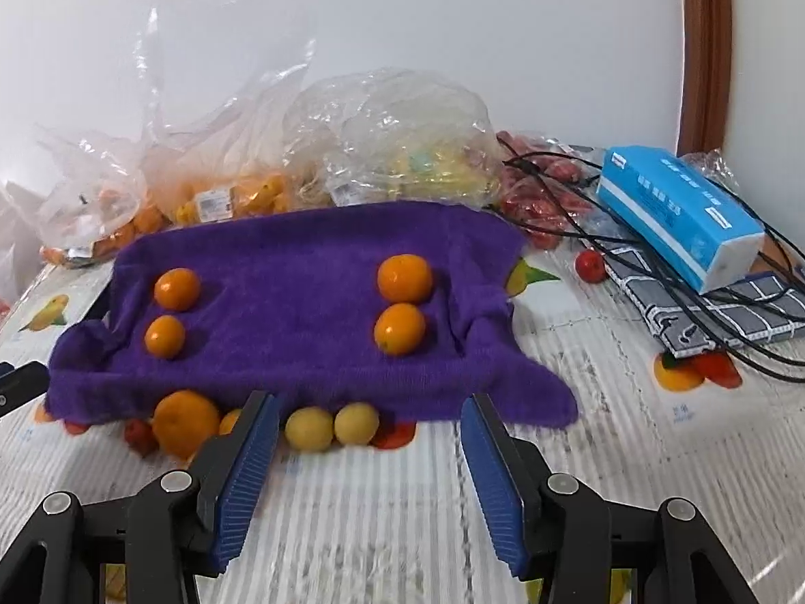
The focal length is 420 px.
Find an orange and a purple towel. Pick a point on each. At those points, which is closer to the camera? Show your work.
Orange: at (401, 327), depth ≈ 26.6 cm
Purple towel: at (287, 308), depth ≈ 33.3 cm
Depths: 26.6 < 33.3
Answer: orange
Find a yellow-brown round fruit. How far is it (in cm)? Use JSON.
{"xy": [310, 428], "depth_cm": 22.5}
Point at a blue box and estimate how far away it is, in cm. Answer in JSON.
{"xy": [685, 216], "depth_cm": 25.8}
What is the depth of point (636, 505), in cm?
17.1
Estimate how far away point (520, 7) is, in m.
0.403
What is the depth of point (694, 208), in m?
0.255
